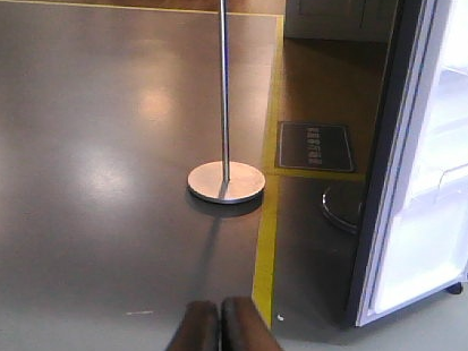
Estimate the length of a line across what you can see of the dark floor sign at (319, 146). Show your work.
True size ~ 28.7 cm
Edge pixels: (277, 144), (350, 148)
Apparent size = sqrt((350 - 277)**2 + (148 - 144)**2) = 73 px
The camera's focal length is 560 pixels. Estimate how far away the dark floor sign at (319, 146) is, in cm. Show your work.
Depth = focal length * true size / apparent size = 560 * 28.7 / 73 = 220.2 cm
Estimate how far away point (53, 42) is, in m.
3.487
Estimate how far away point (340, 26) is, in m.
3.600
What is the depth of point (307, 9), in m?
3.573
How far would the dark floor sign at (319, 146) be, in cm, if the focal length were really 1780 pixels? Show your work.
Depth = focal length * true size / apparent size = 1780 * 28.7 / 73 = 699.8 cm
